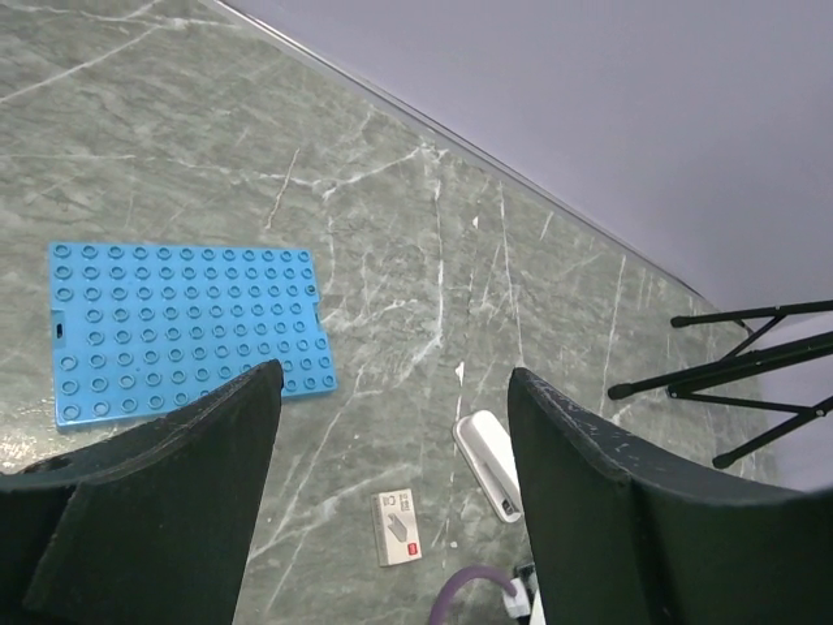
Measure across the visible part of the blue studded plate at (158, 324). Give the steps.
Real size ≈ 18.9 cm
Edge pixels: (52, 336), (318, 300)
Size in pixels = sqrt((318 - 52)^2 + (336 - 300)^2) = 268 px
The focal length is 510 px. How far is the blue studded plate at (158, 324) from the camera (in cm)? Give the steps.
Depth = focal length * real size / size in pixels = 510 * 18.9 / 268 = 36.0 cm
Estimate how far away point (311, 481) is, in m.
0.398
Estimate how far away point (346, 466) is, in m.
0.416
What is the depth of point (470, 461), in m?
0.476
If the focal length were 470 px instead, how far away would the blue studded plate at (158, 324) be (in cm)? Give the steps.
Depth = focal length * real size / size in pixels = 470 * 18.9 / 268 = 33.1 cm
